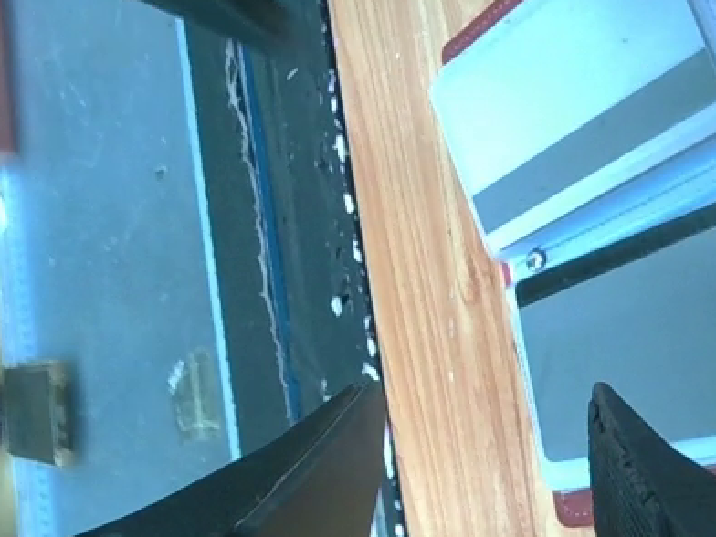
How far apart, point to point, are the dark grey card located at (678, 338) and the pale striped card located at (585, 106)?
A. 65 mm
B. 33 mm
C. 128 mm
D. 17 mm
Answer: A.
Ranking the point at (665, 484) and the dark grey card located at (678, 338) by distance from the camera, which comes out farther?
A. the dark grey card located at (678, 338)
B. the point at (665, 484)
Answer: A.
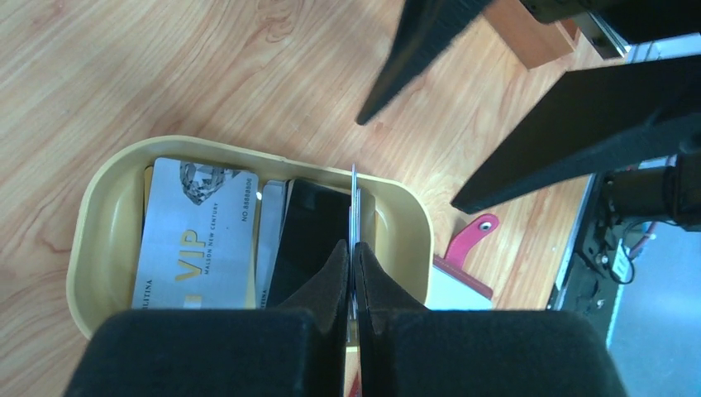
How far apart, point to point, are the point at (551, 360) and the point at (619, 291)?
A. 247 mm
B. 525 mm
C. 116 mm
Answer: B.
Ranking the point at (619, 291) and the point at (128, 122) by distance from the camera, which comes out farther?
A. the point at (619, 291)
B. the point at (128, 122)
Answer: A.
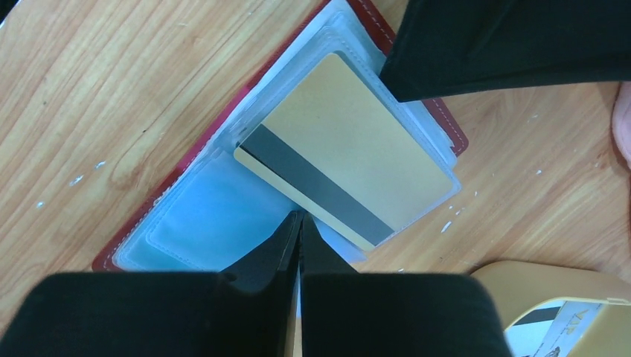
How far apart, point to point, are the point at (587, 87) and the dark red card holder located at (440, 113)?
A. 101 mm
B. 163 mm
Answer: A.
Ranking the point at (587, 87) and the point at (223, 120) by distance from the camera, which comes out farther?
A. the point at (587, 87)
B. the point at (223, 120)
Answer: A.
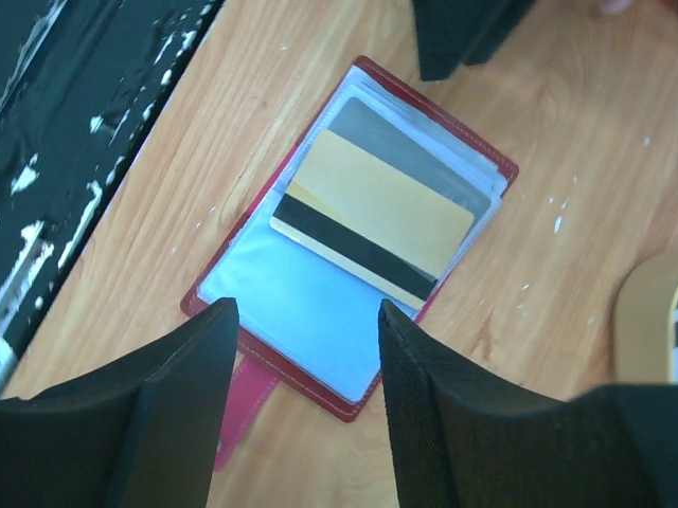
How far apart, point to point, are the point at (234, 134) and the gold card located at (374, 217)?
A. 146 mm
B. 84 mm
Answer: B.
Ranking the point at (451, 378) and the point at (327, 232) by distance from the camera, which comes out farther?
A. the point at (327, 232)
B. the point at (451, 378)
Answer: A.
